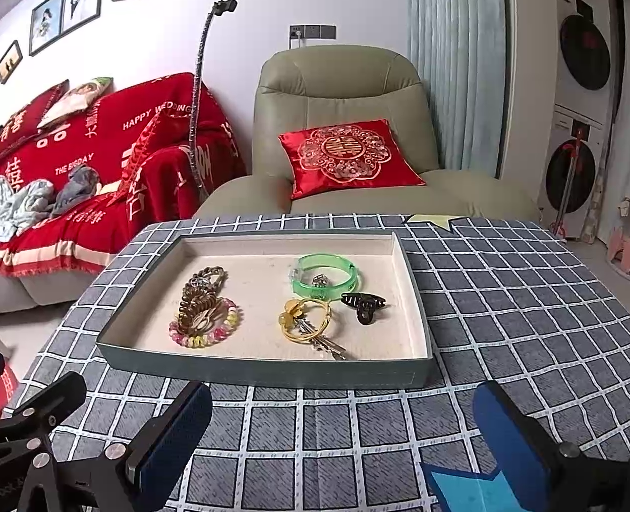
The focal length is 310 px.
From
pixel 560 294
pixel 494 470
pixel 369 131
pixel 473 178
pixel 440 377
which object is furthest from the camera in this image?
pixel 369 131

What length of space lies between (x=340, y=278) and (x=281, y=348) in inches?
4.68

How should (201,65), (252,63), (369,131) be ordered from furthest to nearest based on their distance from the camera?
(252,63)
(369,131)
(201,65)

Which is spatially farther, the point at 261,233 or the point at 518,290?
the point at 261,233

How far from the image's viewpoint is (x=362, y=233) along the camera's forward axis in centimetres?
38.1

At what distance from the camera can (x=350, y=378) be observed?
210 millimetres

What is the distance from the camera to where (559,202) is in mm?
1418

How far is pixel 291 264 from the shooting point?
378 mm

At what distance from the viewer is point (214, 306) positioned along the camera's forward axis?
30.1 centimetres

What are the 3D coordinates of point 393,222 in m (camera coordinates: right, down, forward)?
(0.125, -0.055, 0.487)

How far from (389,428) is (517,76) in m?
1.31

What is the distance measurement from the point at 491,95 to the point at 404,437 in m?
1.24

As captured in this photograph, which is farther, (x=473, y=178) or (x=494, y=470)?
(x=473, y=178)

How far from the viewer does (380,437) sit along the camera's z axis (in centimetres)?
18.1

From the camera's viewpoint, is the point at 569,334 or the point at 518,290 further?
the point at 518,290

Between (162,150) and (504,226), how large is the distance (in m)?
1.00

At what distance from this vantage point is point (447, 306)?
297 mm

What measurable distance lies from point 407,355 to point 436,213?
1.880 ft

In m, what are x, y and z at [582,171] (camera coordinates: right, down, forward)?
(1.616, -0.602, 1.339)

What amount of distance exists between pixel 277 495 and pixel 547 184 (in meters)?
1.90

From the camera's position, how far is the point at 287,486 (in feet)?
0.50

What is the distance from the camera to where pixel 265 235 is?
0.39 meters

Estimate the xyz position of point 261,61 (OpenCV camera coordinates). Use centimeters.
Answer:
(-31.8, -109.2, 147.5)
